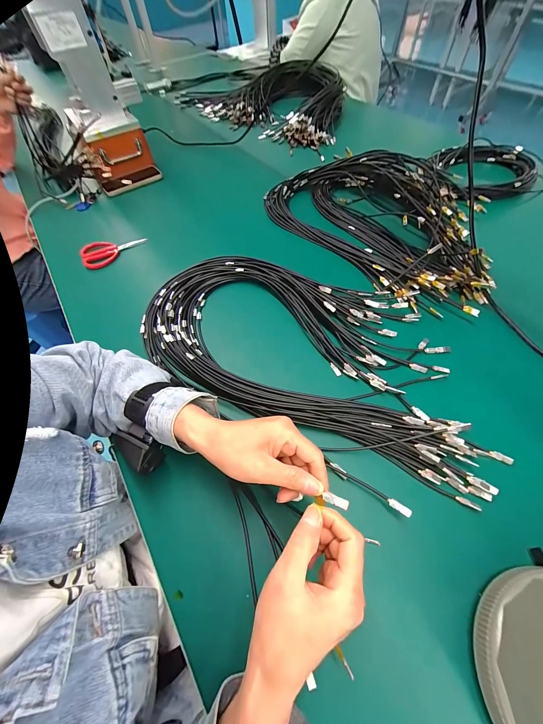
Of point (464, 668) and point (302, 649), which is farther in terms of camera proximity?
point (464, 668)

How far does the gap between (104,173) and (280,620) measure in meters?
0.99

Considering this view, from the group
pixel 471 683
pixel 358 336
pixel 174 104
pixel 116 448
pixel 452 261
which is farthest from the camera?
pixel 174 104

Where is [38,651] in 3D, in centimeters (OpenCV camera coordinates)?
(-14.1, 17.5, 16.2)

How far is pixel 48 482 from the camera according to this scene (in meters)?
0.23

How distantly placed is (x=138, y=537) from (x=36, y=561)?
0.17m

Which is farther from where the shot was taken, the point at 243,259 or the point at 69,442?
the point at 243,259

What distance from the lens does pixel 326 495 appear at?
228 millimetres

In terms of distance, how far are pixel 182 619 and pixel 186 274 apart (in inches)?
19.96

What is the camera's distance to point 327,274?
65.7 centimetres

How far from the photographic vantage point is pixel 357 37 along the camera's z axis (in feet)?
3.55

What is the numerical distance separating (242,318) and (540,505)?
47.9 cm

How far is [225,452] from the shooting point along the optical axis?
233 millimetres

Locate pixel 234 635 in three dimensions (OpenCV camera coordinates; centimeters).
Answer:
(-3.6, 26.6, 26.1)

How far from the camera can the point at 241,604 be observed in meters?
0.28

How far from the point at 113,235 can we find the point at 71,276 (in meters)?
0.20

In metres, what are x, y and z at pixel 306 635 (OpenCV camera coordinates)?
(0.022, 0.176, 0.172)

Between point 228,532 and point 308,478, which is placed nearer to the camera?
point 308,478

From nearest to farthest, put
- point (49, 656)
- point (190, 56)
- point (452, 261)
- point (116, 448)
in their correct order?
point (49, 656) < point (116, 448) < point (452, 261) < point (190, 56)

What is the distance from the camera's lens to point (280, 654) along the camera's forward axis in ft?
0.56

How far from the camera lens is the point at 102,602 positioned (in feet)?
0.73

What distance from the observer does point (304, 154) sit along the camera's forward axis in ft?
2.87

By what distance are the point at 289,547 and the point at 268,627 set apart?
1.84 inches
